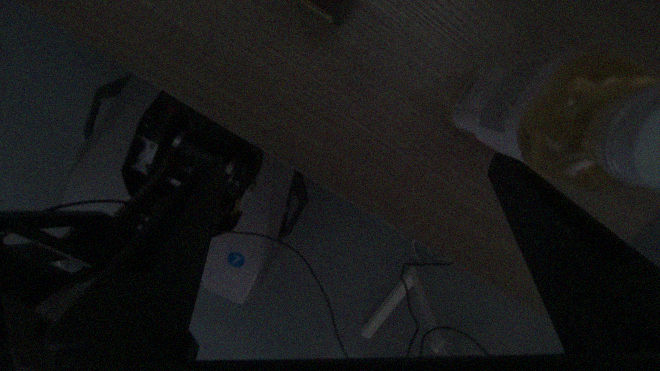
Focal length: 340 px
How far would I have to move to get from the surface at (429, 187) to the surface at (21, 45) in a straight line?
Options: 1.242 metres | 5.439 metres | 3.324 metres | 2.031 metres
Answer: 1.242 metres
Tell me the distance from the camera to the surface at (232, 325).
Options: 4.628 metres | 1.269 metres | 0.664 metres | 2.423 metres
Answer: 1.269 metres
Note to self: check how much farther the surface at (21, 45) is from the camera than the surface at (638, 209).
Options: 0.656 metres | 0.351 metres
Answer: 0.656 metres
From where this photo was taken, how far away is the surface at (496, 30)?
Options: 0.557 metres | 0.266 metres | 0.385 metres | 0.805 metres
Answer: 0.266 metres
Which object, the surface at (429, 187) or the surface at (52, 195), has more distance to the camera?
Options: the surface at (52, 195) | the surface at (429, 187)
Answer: the surface at (52, 195)
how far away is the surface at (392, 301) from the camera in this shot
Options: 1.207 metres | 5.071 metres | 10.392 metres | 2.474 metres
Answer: 1.207 metres
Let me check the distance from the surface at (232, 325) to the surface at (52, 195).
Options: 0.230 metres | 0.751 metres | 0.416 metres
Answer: 0.751 metres
